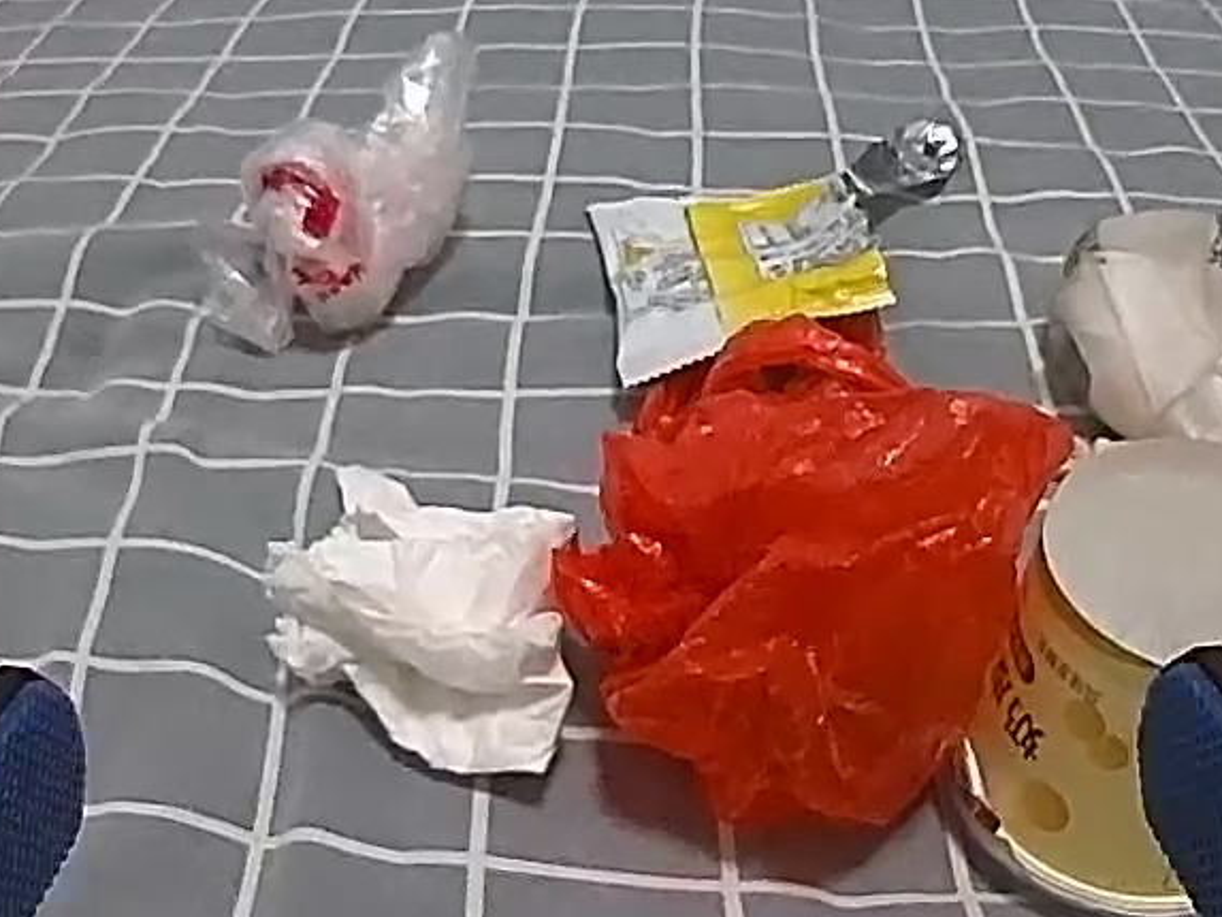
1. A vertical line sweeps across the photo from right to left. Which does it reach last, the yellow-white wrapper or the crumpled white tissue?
The crumpled white tissue
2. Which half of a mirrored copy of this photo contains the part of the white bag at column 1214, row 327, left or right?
Left
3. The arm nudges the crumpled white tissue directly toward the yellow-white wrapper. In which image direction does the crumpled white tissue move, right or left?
Right
